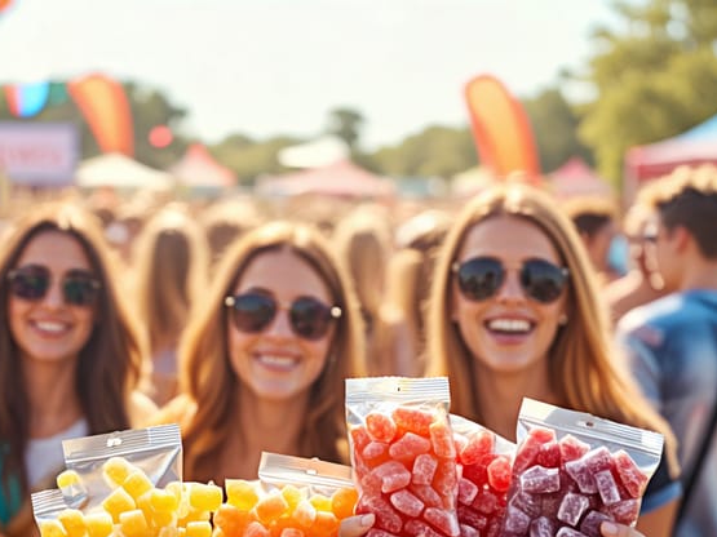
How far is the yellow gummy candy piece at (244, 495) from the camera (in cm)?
170.1
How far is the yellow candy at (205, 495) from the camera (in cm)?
174.3
